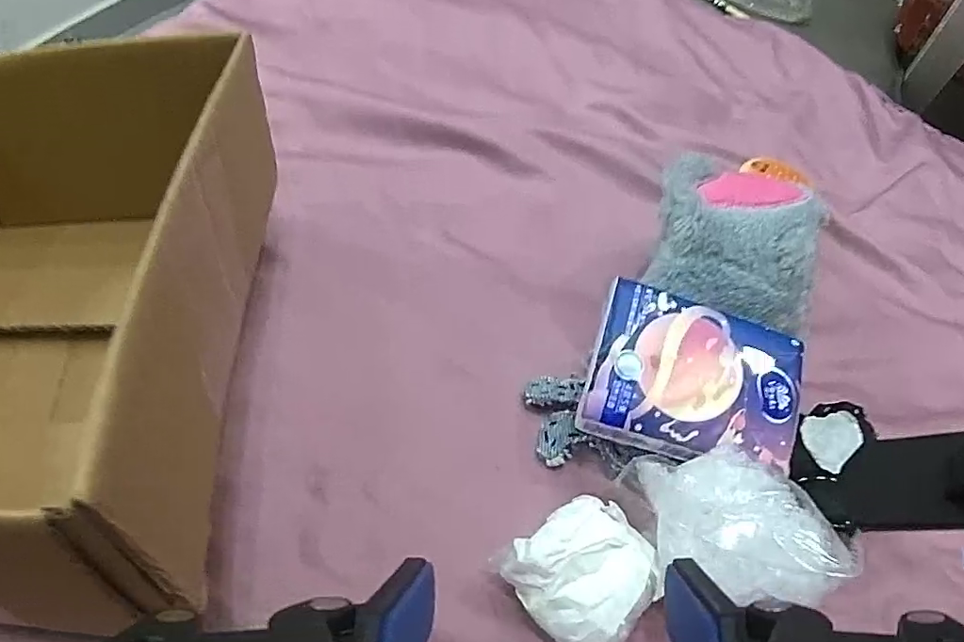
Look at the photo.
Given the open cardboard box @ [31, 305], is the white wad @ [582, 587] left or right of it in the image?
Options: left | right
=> right
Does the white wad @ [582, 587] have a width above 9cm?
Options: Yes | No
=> No
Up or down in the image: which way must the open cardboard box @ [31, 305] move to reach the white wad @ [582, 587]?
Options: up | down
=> down
